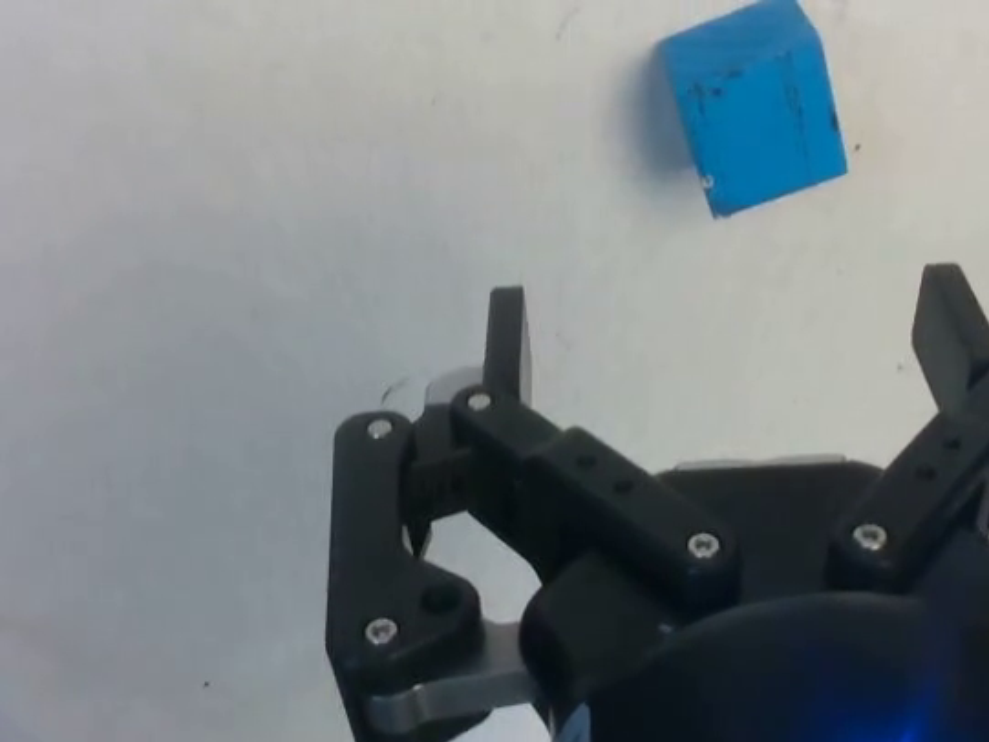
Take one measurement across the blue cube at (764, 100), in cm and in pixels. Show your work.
True size ≈ 4.9 cm
Edges: (684, 128), (829, 78)
Size in pixels = √((829 - 684)² + (128 - 78)²) = 153 px
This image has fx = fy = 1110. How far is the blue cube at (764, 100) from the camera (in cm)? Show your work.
Depth = focal length · true size / size in pixels = 1110 · 4.9 / 153 = 35.5 cm
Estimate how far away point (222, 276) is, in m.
0.452
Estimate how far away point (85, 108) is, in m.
0.408
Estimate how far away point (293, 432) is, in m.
0.500
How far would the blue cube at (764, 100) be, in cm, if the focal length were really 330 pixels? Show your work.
Depth = focal length · true size / size in pixels = 330 · 4.9 / 153 = 10.6 cm
